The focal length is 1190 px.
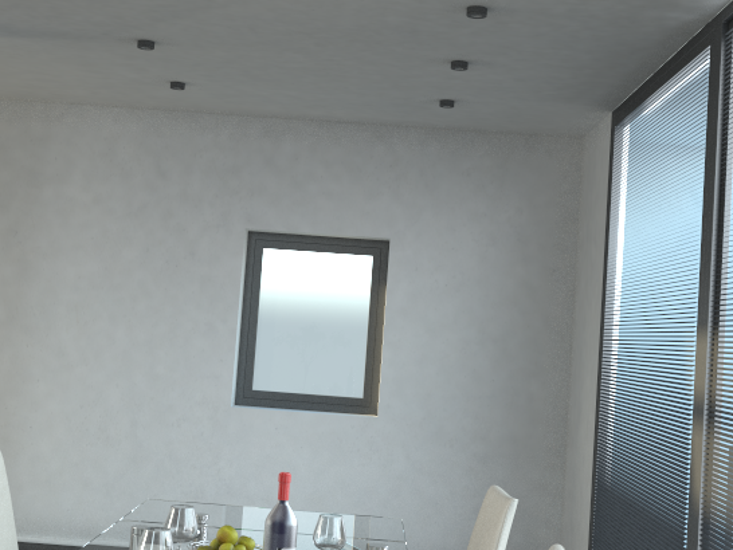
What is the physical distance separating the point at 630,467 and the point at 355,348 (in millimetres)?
2467

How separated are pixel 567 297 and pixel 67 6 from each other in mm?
3635

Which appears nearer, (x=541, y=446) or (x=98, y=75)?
(x=98, y=75)

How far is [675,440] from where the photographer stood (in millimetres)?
4702

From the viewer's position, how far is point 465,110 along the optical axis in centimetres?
672

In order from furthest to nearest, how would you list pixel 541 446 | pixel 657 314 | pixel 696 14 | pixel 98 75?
pixel 541 446 > pixel 98 75 > pixel 657 314 > pixel 696 14

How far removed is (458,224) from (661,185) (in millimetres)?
2188

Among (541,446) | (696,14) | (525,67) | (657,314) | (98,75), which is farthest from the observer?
(541,446)

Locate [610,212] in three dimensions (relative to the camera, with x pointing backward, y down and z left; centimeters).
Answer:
(-634, -33, -129)

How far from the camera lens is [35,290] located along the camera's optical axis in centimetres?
734

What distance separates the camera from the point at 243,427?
7290 mm

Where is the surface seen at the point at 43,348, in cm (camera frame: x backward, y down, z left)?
(-732, 45, 199)

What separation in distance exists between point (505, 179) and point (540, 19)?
2663 mm

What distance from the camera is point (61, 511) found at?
727cm

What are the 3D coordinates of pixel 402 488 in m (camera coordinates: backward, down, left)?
(-7.27, 1.30, -0.21)

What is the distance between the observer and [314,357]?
7522 millimetres

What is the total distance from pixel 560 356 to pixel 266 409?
1823 millimetres

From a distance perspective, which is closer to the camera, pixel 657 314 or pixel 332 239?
pixel 657 314

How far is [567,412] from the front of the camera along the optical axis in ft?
23.9

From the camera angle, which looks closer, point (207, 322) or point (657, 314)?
point (657, 314)

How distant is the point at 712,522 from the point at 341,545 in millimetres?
1472

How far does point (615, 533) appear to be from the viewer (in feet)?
18.6

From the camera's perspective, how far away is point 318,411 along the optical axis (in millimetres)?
7493
